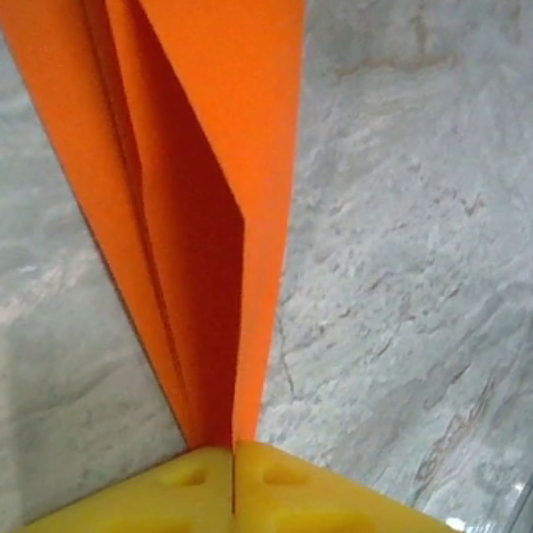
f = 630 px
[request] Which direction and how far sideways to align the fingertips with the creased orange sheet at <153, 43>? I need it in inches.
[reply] For the fingers to line up with the creased orange sheet at <153, 43>, the hand should shift 0.3 inches left.
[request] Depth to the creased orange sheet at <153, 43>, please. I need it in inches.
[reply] The creased orange sheet at <153, 43> has a depth from the camera of 2.7 inches.
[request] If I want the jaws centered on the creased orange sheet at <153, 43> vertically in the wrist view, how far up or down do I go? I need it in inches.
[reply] Measured in the wrist cam image, the creased orange sheet at <153, 43>'s vertical distance from the end effector's aim line is 2.4 inches up.
